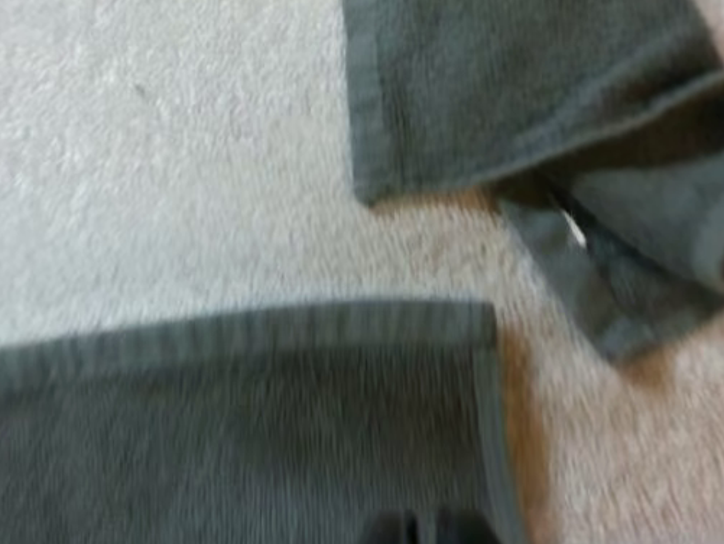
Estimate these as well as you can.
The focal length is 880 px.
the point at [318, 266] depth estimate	10.8 inches
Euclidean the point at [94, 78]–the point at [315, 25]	2.9 inches
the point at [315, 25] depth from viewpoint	11.3 inches
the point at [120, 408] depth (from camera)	10.6 inches
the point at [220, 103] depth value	11.2 inches
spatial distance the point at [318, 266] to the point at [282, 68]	2.6 inches
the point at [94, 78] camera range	11.4 inches
